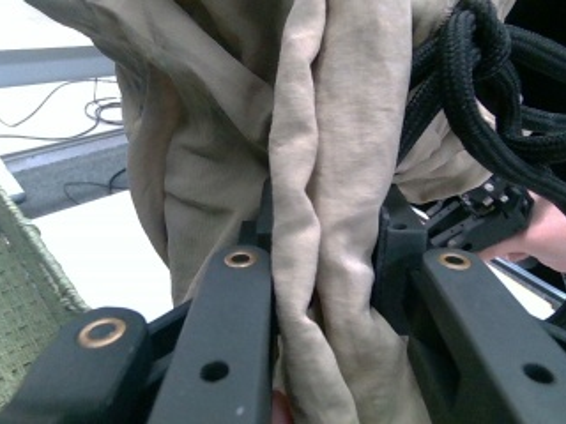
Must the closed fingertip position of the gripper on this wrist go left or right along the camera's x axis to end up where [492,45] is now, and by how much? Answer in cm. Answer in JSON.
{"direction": "right", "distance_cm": 3.5}

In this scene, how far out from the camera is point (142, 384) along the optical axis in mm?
60

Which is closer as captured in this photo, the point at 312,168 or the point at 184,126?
the point at 312,168

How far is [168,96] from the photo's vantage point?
11.3 cm

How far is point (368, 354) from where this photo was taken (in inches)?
3.11

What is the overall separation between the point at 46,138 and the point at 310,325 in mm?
1954

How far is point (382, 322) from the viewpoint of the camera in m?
0.082

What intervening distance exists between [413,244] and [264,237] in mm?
32

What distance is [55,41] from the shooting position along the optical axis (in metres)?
1.634

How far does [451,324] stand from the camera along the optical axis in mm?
63

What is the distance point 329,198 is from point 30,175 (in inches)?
67.03

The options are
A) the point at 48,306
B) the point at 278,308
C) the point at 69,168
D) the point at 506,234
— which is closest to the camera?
the point at 278,308

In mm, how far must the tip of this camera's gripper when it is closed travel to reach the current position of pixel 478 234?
266

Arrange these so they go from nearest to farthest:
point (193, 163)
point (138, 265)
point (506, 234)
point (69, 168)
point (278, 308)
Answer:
1. point (278, 308)
2. point (193, 163)
3. point (506, 234)
4. point (138, 265)
5. point (69, 168)

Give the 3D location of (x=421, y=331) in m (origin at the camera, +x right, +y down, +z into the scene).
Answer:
(0.028, 0.024, 0.077)

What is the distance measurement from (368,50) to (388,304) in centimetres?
5.4

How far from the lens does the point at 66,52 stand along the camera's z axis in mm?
1646

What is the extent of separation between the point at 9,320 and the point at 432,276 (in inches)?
16.55

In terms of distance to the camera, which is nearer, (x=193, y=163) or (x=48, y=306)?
(x=193, y=163)

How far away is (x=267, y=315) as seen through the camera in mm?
64

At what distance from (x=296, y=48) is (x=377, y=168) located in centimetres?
3.0

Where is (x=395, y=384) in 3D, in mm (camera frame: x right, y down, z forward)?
(24, 37, 80)

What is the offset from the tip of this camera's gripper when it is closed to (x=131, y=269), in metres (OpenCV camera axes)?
(-0.187, 0.064, 0.335)

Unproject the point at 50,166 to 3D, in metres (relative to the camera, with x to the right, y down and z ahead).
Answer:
(-0.911, -0.177, 1.543)

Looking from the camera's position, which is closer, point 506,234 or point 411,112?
point 411,112

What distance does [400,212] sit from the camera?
0.086m

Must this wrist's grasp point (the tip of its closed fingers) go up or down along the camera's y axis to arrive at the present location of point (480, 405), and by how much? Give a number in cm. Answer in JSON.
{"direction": "down", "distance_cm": 2.6}
